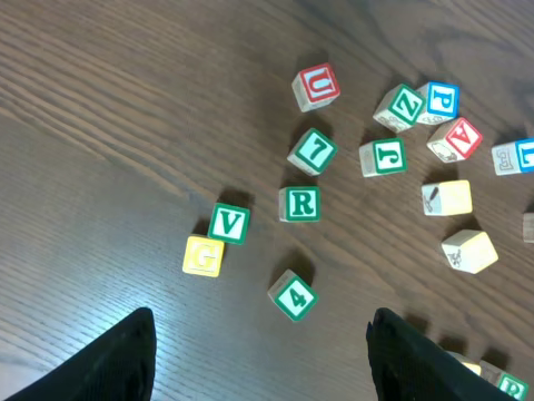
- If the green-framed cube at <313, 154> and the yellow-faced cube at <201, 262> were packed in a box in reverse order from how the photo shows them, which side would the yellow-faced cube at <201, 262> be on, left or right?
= right
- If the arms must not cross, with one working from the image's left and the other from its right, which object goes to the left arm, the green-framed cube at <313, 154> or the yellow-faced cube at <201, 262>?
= the yellow-faced cube
